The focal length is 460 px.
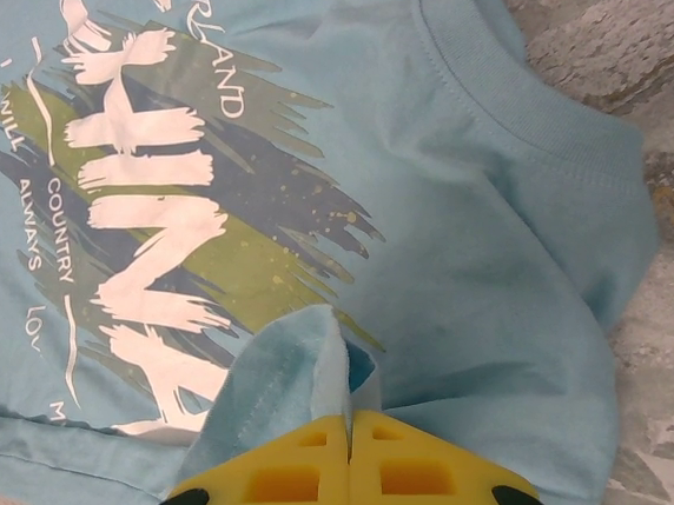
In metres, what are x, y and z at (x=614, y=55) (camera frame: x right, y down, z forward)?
(0.104, -0.074, 0.172)

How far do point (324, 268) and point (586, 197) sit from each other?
0.372 feet

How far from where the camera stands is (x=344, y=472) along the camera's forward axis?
67 mm

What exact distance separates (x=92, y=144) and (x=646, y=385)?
1.049ft

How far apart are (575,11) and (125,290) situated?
0.268m

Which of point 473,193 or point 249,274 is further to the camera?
point 249,274

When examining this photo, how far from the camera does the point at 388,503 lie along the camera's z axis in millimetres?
60

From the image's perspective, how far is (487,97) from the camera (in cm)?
17.4

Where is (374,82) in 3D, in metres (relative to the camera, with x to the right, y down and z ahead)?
(0.016, -0.075, 0.204)

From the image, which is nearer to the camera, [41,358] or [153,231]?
[153,231]

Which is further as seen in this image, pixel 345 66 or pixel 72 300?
pixel 72 300

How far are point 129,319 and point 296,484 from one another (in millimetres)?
233

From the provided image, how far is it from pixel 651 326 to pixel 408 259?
9.2 centimetres

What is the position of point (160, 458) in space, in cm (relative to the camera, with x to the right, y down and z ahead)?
(-9.7, 11.3, 24.9)

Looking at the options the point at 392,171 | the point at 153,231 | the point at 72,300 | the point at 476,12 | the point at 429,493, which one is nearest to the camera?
the point at 429,493

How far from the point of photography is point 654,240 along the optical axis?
0.157 m

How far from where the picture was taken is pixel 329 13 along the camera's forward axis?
0.225m

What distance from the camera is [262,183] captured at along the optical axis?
23.7cm

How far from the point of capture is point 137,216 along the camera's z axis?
273 mm

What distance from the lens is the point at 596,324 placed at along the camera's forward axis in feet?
0.496

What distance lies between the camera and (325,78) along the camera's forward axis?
22.4 cm

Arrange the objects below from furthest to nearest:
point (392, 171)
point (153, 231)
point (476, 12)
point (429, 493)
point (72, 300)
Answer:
point (72, 300) → point (153, 231) → point (392, 171) → point (476, 12) → point (429, 493)

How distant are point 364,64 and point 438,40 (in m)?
0.036
